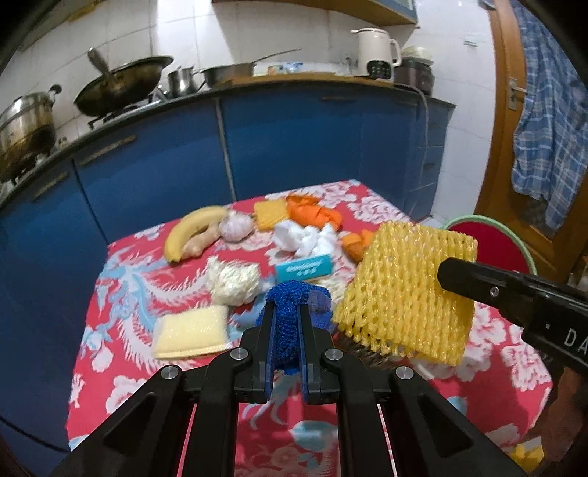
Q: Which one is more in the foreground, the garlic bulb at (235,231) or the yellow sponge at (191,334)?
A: That would be the yellow sponge.
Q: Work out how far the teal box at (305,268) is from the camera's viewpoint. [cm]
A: Roughly 19.3 centimeters from the viewpoint.
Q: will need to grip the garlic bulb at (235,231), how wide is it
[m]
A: Maybe 0.053 meters.
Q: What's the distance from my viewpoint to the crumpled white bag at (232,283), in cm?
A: 22.2 centimeters or so.
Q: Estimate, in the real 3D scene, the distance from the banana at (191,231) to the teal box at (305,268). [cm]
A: roughly 23.9 centimeters
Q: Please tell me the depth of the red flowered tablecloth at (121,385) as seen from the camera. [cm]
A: It's roughly 16.3 centimeters from the lens.
